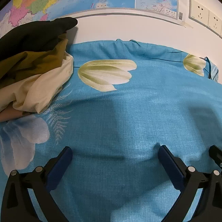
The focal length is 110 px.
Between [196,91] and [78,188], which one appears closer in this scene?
[78,188]

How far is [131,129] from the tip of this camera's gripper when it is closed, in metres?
0.030

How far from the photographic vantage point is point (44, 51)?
12.6cm

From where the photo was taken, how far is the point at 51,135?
126mm

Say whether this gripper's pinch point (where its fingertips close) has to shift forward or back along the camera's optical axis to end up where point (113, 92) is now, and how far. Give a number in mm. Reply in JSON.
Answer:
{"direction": "forward", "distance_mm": 47}

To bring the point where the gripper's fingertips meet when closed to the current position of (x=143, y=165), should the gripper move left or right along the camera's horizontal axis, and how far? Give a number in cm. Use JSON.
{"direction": "right", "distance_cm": 3.2}

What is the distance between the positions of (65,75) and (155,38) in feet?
0.914

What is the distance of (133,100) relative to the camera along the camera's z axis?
0.536ft

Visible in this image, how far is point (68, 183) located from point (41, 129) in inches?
3.52

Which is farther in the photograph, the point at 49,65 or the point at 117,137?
the point at 49,65

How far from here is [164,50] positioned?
10.43 inches

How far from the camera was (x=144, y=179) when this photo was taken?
8.9cm

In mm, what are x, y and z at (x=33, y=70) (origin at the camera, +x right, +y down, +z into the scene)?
(-136, -74, 136)

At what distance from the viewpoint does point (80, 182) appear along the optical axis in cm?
8.9

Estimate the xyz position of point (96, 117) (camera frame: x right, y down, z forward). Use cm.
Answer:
(-2.0, 0.8, 14.5)

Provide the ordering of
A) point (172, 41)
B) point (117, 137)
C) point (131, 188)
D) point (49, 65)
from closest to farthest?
point (131, 188) < point (117, 137) < point (49, 65) < point (172, 41)

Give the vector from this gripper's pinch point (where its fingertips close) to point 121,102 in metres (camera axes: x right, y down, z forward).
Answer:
(0.013, -0.057, 0.033)

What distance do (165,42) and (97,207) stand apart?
1.339 feet

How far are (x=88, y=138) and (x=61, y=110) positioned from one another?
2.72 inches

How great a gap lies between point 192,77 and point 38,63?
0.360 metres

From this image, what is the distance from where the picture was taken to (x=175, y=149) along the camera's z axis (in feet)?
0.350

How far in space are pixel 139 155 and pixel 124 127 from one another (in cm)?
4.1

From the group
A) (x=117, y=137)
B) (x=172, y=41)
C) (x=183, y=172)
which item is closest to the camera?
(x=183, y=172)

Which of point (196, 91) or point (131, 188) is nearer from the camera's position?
point (131, 188)

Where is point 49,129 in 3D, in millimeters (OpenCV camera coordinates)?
(-90, 25, 133)

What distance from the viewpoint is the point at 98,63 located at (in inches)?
9.57

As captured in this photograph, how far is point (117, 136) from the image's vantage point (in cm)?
12.5
